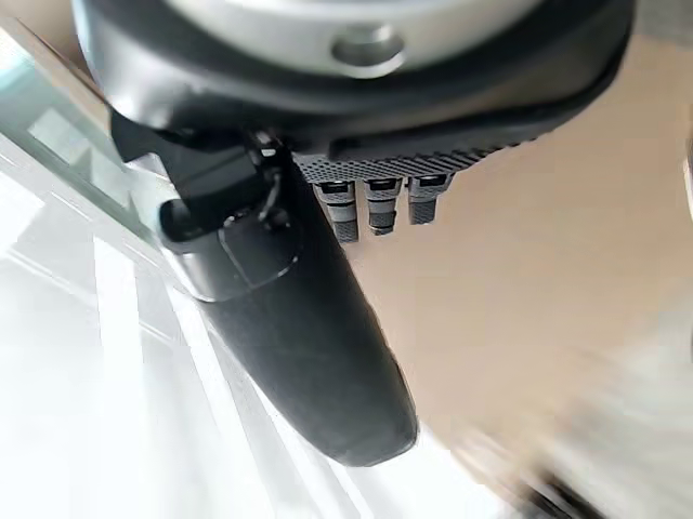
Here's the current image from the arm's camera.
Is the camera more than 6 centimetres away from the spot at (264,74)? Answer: no
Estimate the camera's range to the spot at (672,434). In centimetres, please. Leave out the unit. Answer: 25.0
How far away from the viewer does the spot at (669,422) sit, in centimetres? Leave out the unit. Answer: 25.1
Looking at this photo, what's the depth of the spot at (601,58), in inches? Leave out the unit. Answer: 2.4
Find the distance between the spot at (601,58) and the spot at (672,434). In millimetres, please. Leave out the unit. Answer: 324
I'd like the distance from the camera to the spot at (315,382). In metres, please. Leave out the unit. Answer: 0.070
